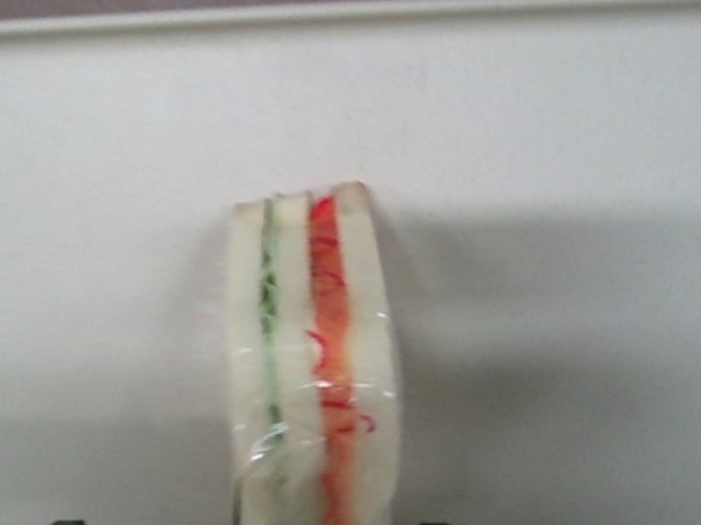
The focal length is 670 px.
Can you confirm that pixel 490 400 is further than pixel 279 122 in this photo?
Yes

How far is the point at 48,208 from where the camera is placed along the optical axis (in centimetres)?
23.7

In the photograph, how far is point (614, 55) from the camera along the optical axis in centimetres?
23.0

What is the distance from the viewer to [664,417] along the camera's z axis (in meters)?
0.258

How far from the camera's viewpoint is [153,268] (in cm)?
24.2

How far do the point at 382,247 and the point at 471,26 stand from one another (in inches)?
3.06

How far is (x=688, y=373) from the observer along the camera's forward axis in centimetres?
25.4

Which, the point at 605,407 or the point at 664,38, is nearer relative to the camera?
the point at 664,38

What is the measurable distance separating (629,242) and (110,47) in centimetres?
19.1

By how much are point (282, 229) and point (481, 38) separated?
0.298 ft

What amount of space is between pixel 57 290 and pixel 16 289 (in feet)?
0.052

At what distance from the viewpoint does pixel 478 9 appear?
0.736 feet

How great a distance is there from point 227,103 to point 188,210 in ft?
0.129

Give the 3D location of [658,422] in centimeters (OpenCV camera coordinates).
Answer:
(11.8, 6.2, 25.8)

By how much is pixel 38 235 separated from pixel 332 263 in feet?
0.390

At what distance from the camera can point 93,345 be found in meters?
0.248

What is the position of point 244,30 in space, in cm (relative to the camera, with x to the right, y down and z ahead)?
(-3.5, -7.6, 22.6)

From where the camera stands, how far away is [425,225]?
0.241 m

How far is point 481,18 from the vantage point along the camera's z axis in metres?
0.227

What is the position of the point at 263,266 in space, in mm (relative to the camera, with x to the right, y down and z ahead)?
(-25, 1, 192)

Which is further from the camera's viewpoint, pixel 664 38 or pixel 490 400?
pixel 490 400
